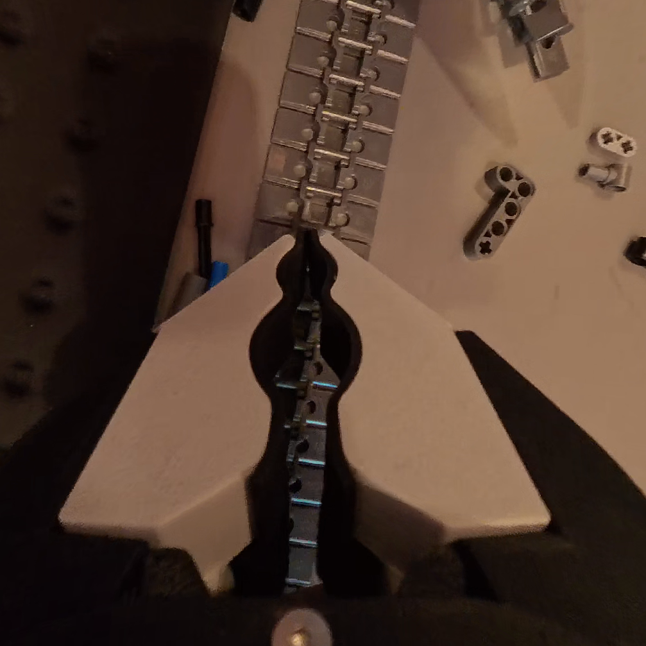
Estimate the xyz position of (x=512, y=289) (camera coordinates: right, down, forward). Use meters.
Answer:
(0.064, -0.013, 0.178)

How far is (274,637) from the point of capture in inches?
2.07

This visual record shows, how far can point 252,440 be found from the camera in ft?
0.248

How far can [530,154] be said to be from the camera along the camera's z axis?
17.6 cm

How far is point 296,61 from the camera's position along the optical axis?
15.9 centimetres

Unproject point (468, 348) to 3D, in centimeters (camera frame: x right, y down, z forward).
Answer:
(2.6, 0.4, 9.3)

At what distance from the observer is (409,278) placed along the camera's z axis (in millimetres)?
171

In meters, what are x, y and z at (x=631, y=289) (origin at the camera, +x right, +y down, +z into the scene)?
(0.109, -0.014, 0.186)

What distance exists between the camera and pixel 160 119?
136mm

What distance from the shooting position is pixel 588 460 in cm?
7.5

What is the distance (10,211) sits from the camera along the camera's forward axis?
12.8cm

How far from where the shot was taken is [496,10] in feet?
0.561
